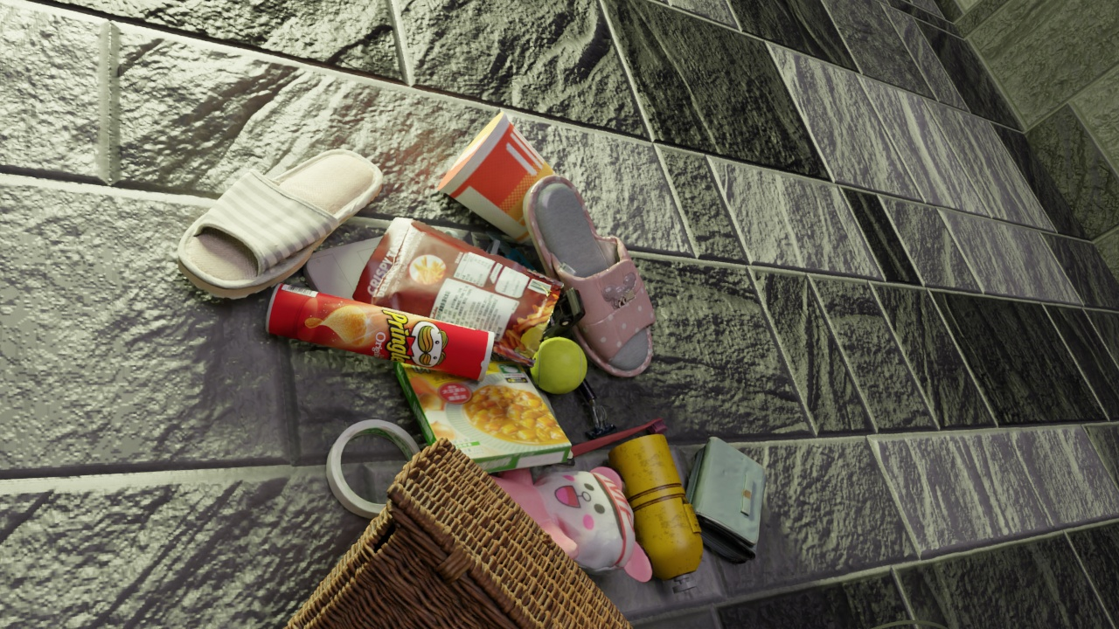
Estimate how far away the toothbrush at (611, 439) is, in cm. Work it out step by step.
Edge pixels: (571, 451), (665, 424)
Real size parallel to the image plane ≈ 11.3 cm
Apparent size = √((665 − 571)² + (451 − 424)²) = 98 px
Focal length ≈ 800 px
Depth = focal length × real size / apparent size = 800 × 11.3 / 98 = 92.2 cm
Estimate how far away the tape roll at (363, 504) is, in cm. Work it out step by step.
Edge pixels: (395, 424), (344, 507)
Real size parallel to the image plane ≈ 9.4 cm
Apparent size = √((395 − 344)² + (507 − 424)²) = 97 px
Depth = focal length × real size / apparent size = 800 × 9.4 / 97 = 77.5 cm
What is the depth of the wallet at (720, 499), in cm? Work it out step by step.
Edge pixels: (730, 445), (715, 553)
Real size parallel to the image plane ≈ 13.2 cm
Apparent size = √((730 − 715)² + (553 − 445)²) = 109 px
Depth = focal length × real size / apparent size = 800 × 13.2 / 109 = 96.9 cm
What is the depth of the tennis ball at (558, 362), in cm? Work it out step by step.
Edge pixels: (530, 369), (587, 369)
Real size parallel to the image plane ≈ 6.6 cm
Apparent size = 587 − 530 = 57 px
Depth = focal length × real size / apparent size = 800 × 6.6 / 57 = 92.6 cm
